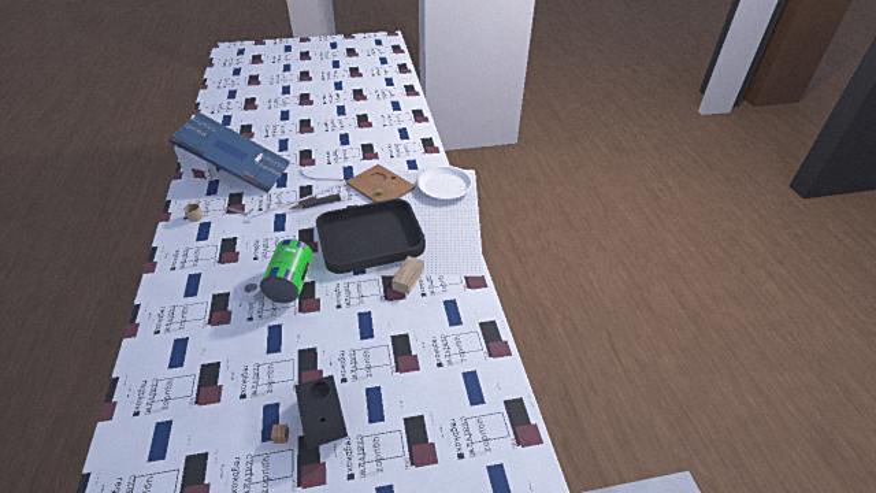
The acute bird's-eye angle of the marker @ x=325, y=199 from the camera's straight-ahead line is 67°.
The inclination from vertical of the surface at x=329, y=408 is 90°.
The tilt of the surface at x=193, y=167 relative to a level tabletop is 90°.
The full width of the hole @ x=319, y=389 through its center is 3 centimetres.
